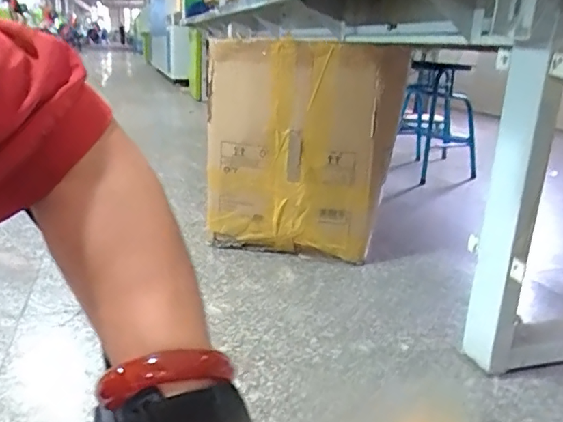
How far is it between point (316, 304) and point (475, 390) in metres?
0.376

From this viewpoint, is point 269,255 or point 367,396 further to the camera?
point 269,255

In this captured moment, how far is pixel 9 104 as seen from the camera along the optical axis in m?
0.252

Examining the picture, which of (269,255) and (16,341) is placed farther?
(269,255)

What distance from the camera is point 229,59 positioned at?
4.136ft

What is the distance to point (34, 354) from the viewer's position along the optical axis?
0.910m

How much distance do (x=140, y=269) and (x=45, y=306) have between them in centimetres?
90.6

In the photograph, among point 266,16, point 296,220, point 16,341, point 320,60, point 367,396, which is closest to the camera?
point 367,396

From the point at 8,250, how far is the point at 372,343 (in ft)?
3.106

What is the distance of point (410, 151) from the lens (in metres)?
2.717

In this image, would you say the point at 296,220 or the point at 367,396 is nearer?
the point at 367,396

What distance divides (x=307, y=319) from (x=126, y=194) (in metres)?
0.819

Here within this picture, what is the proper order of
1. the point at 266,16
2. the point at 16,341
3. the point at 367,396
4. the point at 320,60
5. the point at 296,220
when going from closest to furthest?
the point at 367,396, the point at 16,341, the point at 320,60, the point at 296,220, the point at 266,16

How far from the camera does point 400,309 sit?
110.0cm

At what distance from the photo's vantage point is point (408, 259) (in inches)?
55.89

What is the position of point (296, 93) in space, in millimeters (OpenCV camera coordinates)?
(37, -281, 1225)

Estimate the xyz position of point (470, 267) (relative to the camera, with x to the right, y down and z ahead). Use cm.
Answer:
(48.6, 14.5, 132.2)

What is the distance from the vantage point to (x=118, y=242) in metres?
0.270

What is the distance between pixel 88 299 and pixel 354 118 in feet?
3.309

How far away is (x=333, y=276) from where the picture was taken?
4.194 feet

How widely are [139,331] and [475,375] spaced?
81.5 centimetres

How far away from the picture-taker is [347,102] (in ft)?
3.884

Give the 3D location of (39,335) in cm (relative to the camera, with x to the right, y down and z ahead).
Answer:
(-45.4, 23.4, 96.6)
